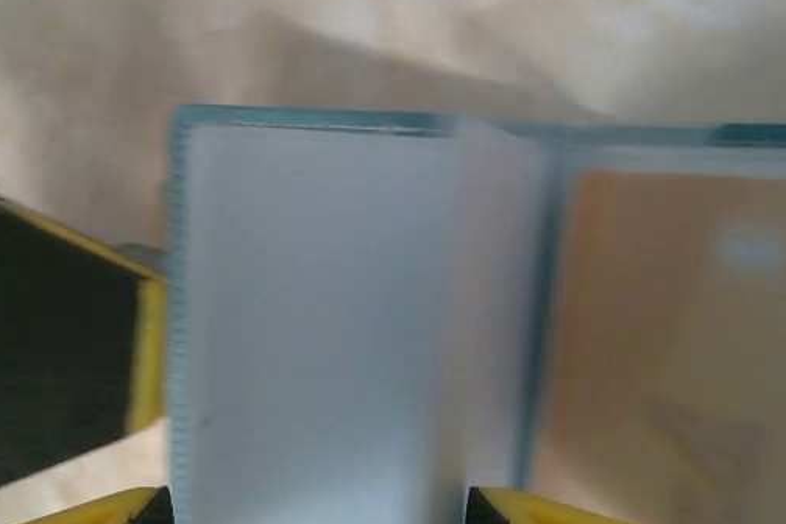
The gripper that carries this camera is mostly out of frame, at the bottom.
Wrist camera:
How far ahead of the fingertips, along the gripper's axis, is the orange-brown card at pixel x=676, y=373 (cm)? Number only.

2.2

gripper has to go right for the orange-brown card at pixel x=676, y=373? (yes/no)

yes

